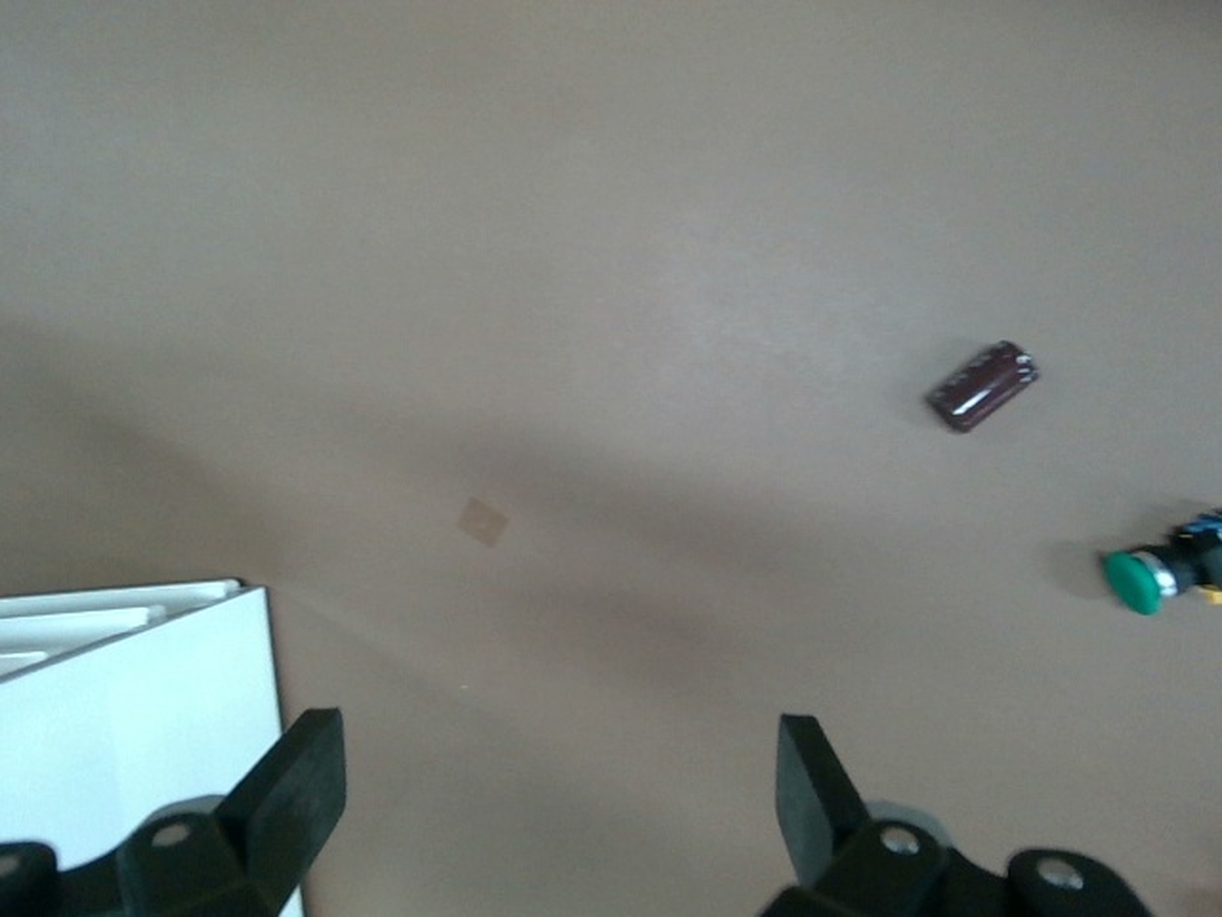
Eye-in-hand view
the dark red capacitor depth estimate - 41 cm.
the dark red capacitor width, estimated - 3 cm.
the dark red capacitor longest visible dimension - 6 cm.
